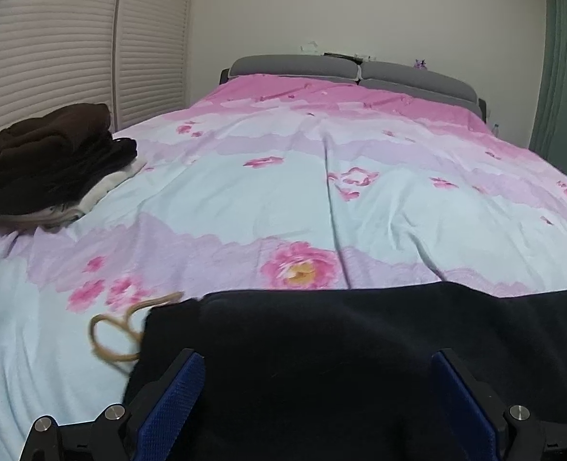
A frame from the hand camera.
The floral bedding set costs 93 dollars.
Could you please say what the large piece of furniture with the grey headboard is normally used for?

Sleeping or resting

does the spot seen at [368, 376] sit further than 6cm away from the lens
(Y/N)

Y.

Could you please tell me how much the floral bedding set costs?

93 dollars

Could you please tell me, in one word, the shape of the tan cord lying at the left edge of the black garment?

Looped

Compared to the tan drawstring seen at [115, 338], how much farther from the lens is the bed seen at [321, 175] (cm)?

26.7cm.

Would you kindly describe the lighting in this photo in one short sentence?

The room is evenly lit with soft light.

How far is point [73, 198] from where the picture was taken (cm)?

38.2cm.

